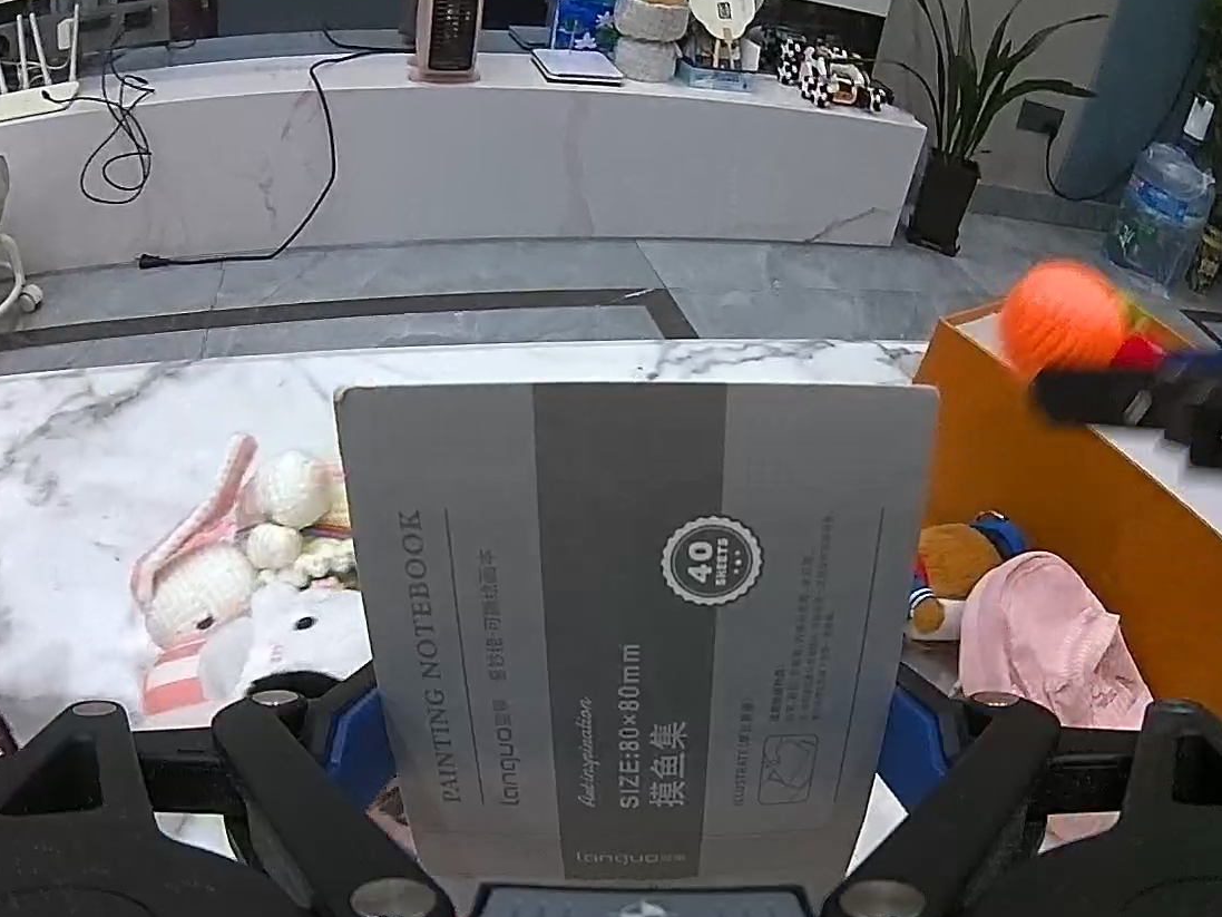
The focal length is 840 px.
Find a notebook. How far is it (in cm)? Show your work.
Position in the image: (637, 632)
Opposite edges: (370, 625), (898, 642)
Apparent size = √((898 − 370)² + (642 − 625)²) = 528 px
Actual size ≈ 7.4 cm
Distance from the camera = focal length × actual size / apparent size = 840 × 7.4 / 528 = 11.8 cm
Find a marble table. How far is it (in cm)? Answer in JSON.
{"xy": [80, 431], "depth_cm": 40.6}
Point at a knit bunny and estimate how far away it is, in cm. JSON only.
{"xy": [214, 565], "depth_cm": 29.2}
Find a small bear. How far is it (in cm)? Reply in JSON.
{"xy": [955, 571], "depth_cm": 35.5}
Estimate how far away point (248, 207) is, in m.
1.30
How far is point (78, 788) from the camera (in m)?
0.08
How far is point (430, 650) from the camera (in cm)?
11.0
